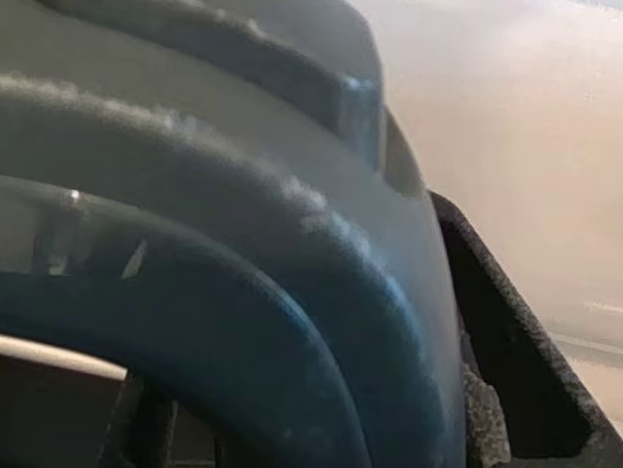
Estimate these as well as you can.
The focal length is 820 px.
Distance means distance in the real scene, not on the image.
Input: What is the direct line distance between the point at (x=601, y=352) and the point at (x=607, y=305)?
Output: 0.036 m.
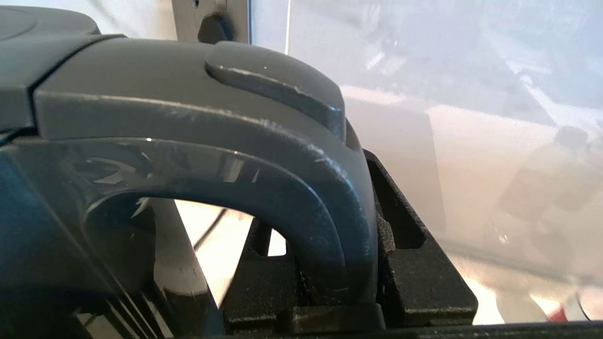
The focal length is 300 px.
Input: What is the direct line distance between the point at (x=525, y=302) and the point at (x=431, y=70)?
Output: 0.338 m.
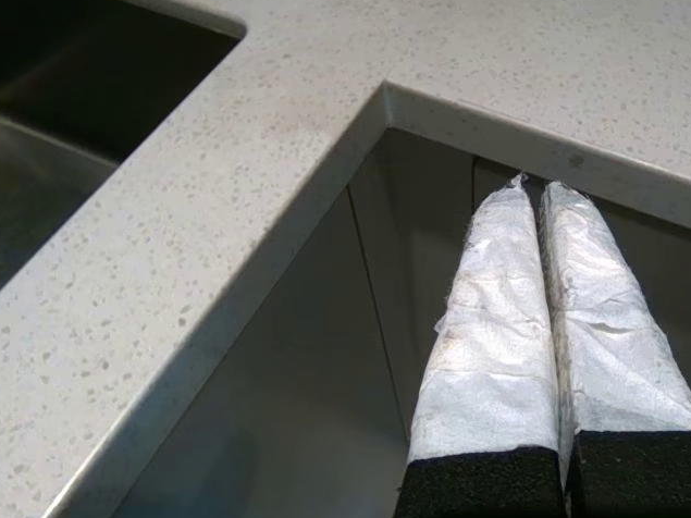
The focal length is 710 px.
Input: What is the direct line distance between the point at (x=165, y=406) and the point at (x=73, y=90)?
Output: 0.397 m.
